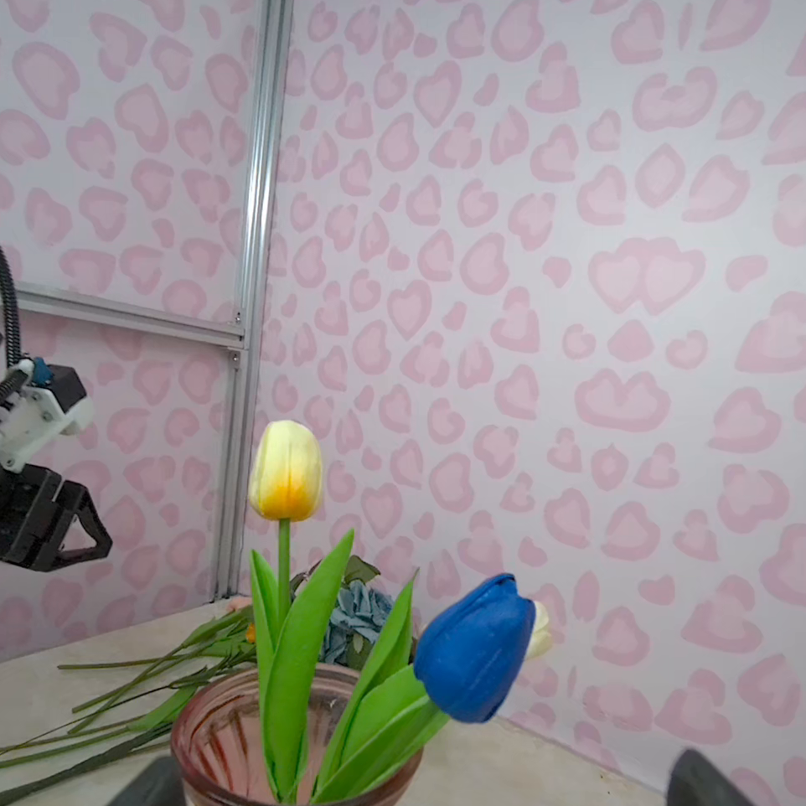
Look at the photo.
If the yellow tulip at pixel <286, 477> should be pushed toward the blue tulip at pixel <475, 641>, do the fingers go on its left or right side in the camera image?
left
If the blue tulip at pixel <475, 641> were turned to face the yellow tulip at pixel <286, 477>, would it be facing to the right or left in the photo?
left
